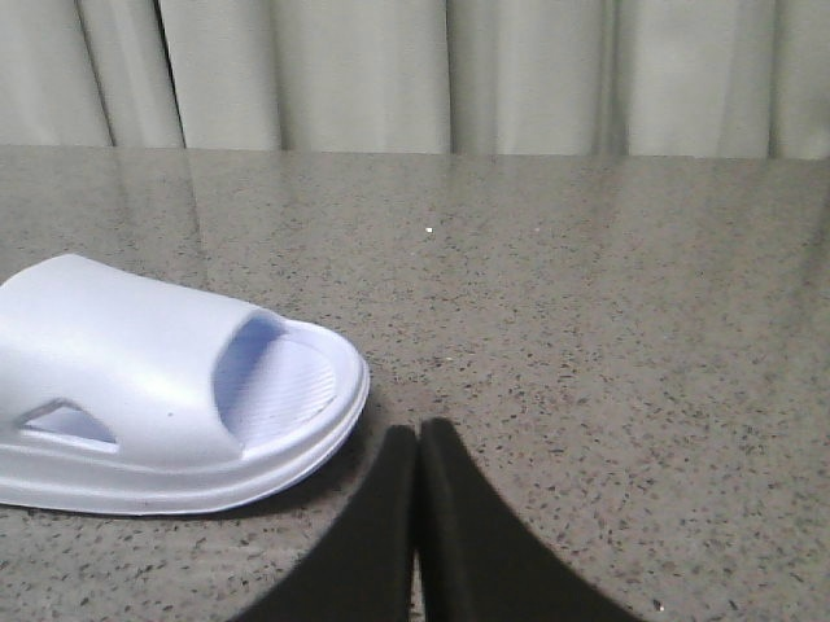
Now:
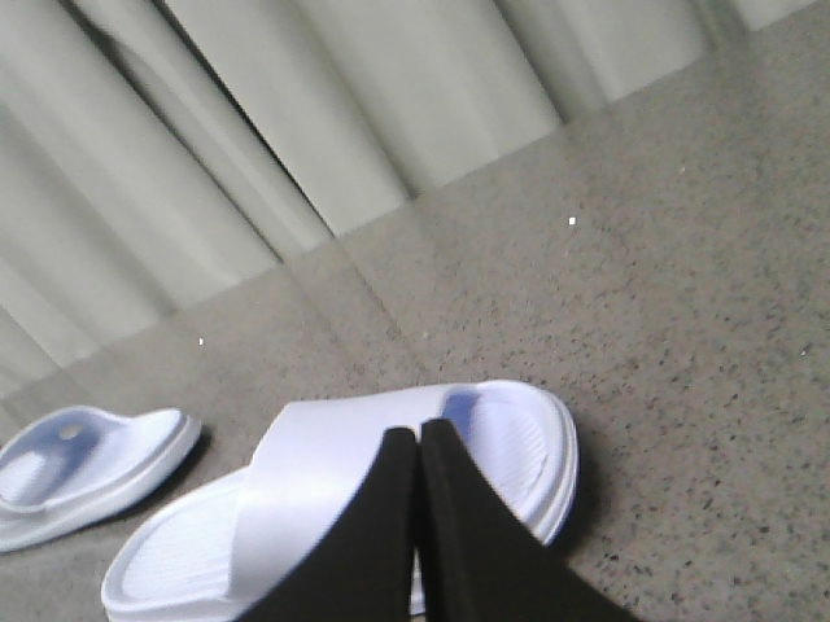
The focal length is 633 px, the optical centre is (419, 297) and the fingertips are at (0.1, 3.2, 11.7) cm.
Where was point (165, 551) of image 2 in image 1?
out of view
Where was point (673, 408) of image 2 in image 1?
[457, 408]
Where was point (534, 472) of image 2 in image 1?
[310, 412]
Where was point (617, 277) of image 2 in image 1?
[451, 289]
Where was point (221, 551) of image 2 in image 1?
out of view
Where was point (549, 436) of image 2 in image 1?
[342, 384]
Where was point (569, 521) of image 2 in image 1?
[319, 472]
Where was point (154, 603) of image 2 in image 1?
out of view
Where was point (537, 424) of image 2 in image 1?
[334, 374]
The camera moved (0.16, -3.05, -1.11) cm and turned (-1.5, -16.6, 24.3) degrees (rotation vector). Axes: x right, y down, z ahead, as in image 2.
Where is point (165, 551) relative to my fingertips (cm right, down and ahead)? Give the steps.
Match in image 1: out of view, so can't triangulate
Depth ≈ 31.3 cm
Right of the camera ≈ -12.4 cm
Down from the camera ≈ 12.4 cm
From the fingertips = (right, down, depth) - fingertips = (-12.4, 12.4, 31.3) - (0.1, 3.2, 11.7) = (-12.5, 9.2, 19.6) cm
Between the fingers? no
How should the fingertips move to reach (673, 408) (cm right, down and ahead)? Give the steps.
Match in image 1: (457, 408)
Lens distortion: small
Corrected for the turn = (457, 408) rotated by (1.5, 16.6, -24.3) degrees = (687, 331)
Shift in y = 331 - 408 = -77 px
Pixels from centre = 331 - 297 = 34 px
Depth = (focal length · move down - pixels from centre · move ahead) / shift = (633 · (-3.05) - 34 · (-1.11)) / (-77) = (-1930.65 - (-37.74)) / (-77) = -1892.91 / (-77) = 24.6 cm
Right of the camera = (x - centre x) · depth / focal length = (673 - 419) · 24.6 / 633 = 9.9 cm
Down from the camera = (y - centre y) · depth / focal length = (408 - 297) · 24.6 / 633 = 4.3 cm
From the fingertips = (right, down, depth) - fingertips = (9.9, 4.3, 24.6) - (0.1, 3.2, 11.7) = (9.8, 1.1, 12.9) cm
Between the fingers? no
